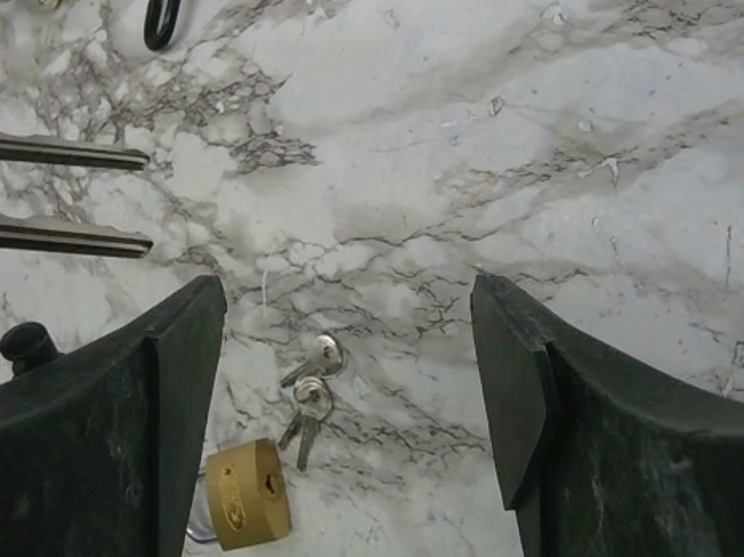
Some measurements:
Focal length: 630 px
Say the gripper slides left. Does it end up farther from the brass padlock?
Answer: no
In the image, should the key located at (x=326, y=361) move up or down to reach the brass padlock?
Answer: down
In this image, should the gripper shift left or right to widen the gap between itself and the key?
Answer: right
